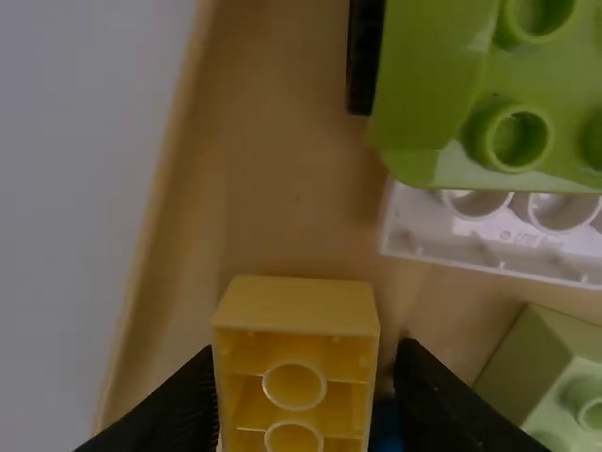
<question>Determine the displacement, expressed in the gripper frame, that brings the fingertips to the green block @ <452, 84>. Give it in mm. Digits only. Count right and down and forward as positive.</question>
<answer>20, -68, -15</answer>
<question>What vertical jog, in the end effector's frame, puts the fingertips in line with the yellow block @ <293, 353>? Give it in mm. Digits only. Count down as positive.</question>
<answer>-18</answer>
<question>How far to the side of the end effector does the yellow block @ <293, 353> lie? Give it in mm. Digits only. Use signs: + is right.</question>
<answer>-4</answer>
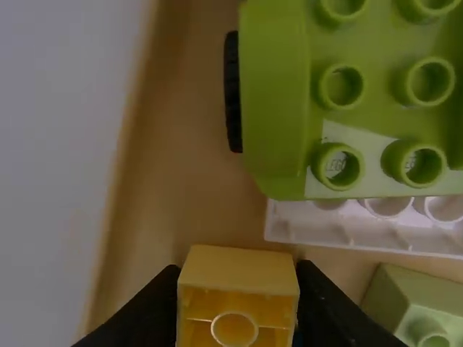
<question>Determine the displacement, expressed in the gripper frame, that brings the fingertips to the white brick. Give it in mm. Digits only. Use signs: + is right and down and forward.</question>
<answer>45, -15, 5</answer>
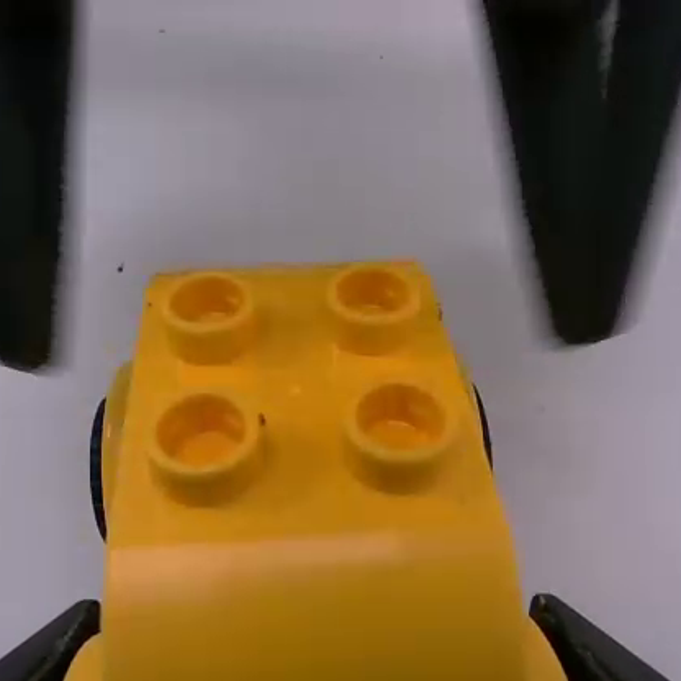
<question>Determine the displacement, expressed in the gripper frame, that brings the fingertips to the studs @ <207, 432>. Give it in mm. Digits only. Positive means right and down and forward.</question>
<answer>-10, -44, -19</answer>
